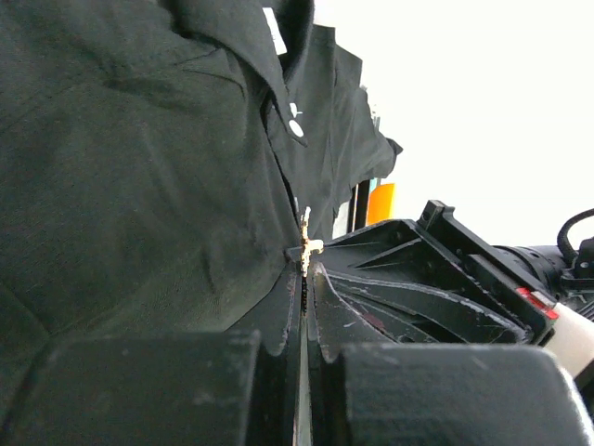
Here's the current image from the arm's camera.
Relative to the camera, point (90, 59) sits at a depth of 120 mm.
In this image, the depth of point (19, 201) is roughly 106 mm.
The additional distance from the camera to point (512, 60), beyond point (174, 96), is 562 mm.
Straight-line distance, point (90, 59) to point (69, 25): 11 mm.
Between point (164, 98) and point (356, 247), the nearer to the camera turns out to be point (164, 98).
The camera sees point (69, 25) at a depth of 113 mm.
